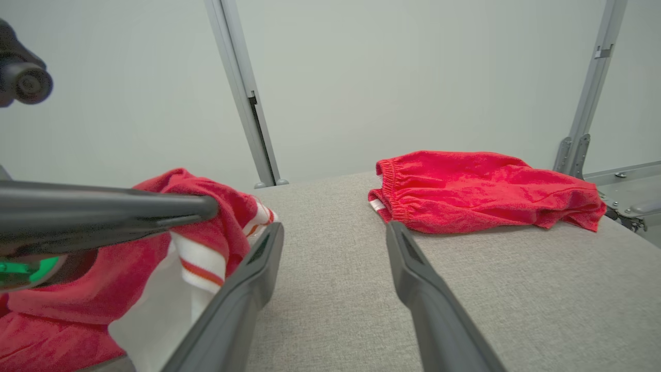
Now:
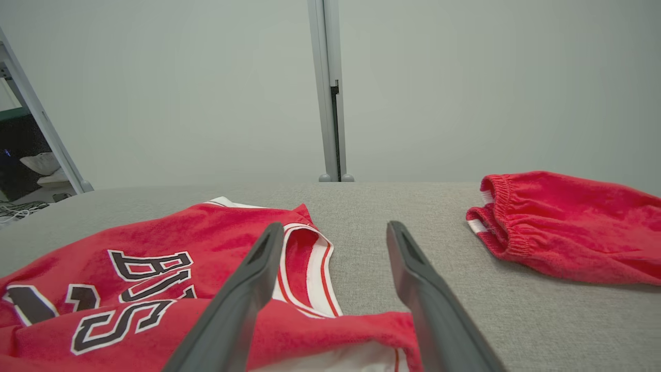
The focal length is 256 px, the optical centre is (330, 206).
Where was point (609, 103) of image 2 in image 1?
[490, 85]
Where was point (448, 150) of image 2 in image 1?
[368, 144]
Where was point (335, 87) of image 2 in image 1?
[253, 97]
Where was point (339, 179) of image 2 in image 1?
[274, 184]
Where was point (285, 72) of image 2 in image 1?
[200, 88]
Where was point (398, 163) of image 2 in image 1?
[327, 162]
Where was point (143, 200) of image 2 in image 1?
hidden
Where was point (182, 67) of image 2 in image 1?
[86, 95]
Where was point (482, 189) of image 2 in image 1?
[378, 173]
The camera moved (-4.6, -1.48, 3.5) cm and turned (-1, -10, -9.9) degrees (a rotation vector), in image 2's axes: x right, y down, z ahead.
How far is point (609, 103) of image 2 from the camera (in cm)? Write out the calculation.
In image 1: (490, 85)
Lens distortion: too large to triangulate
Estimated depth ≈ 58.4 cm
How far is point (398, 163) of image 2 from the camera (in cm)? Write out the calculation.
In image 1: (327, 162)
Lens distortion: small
Corrected for the turn = (327, 162) rotated by (1, 10, 9.9) degrees = (380, 161)
Parallax in x = 380 - 398 = -18 px
Pixels from centre = 380 - 330 = 50 px
Depth = (focal length * move right - pixels from centre * move ahead) / parallax = (256 * (-4.6) - 50 * 3.5) / (-18) = (-1177.6 - 175) / (-18) = -1352.6 / (-18) = 75.1 cm
